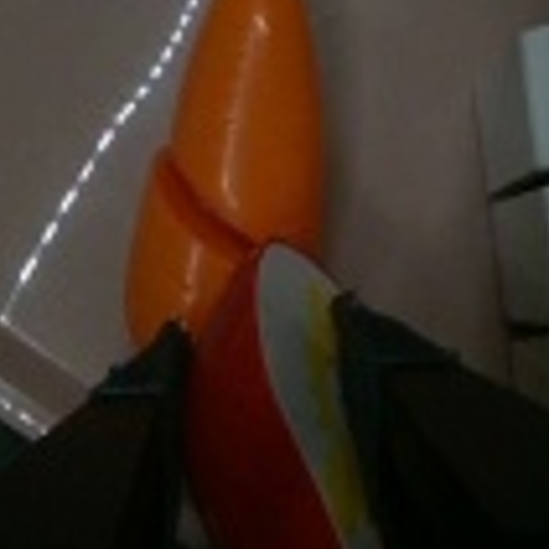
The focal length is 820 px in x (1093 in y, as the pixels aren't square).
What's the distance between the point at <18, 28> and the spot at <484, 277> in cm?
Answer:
11.4
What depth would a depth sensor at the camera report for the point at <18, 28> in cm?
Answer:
18.3
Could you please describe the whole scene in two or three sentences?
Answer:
Two dark gripper fingers reach in from the bottom of the view, with a red object that has a pale, yellow-streaked face between them. Just beyond it is a glossy orange object with a visible seam, on a dull brownish-grey surface. Pale blocky shapes are partly visible at the right edge.
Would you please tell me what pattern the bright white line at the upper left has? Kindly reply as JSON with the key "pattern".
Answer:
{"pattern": "dashed"}
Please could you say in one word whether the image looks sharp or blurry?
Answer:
Blurry
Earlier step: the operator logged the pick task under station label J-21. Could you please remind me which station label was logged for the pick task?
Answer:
The pick task was logged under station label J-21.
